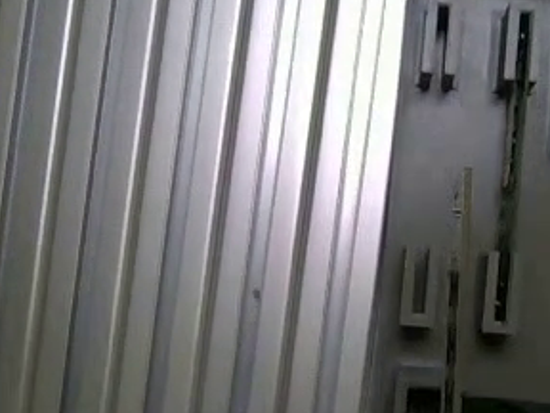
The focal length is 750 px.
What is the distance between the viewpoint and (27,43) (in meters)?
0.384

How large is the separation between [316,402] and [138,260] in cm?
10.6

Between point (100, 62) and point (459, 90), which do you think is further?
point (100, 62)

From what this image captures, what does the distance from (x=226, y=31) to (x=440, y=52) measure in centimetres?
10.2

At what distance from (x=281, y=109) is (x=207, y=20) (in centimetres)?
5.5

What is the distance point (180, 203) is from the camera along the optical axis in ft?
1.207

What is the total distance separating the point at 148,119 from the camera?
1.228 feet

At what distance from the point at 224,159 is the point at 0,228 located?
110mm

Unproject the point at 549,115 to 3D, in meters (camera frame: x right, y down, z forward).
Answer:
(0.124, -0.042, 0.334)

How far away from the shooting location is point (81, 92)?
1.238 ft

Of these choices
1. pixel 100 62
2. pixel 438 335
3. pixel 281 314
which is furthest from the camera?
pixel 100 62

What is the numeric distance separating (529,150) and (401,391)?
12.4 cm

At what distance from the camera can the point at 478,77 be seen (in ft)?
1.122

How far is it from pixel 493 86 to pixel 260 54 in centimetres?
11.0

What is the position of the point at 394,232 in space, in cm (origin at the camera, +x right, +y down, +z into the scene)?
(5.5, 1.2, 34.1)

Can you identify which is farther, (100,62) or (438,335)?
(100,62)

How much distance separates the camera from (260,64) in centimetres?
36.8

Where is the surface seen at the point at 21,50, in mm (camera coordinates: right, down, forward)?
(-118, -72, 384)

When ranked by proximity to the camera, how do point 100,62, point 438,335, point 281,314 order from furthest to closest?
point 100,62, point 281,314, point 438,335

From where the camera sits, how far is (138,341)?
36.1 centimetres

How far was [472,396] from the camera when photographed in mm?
326

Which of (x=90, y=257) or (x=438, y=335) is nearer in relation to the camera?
(x=438, y=335)

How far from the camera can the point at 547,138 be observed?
334 mm
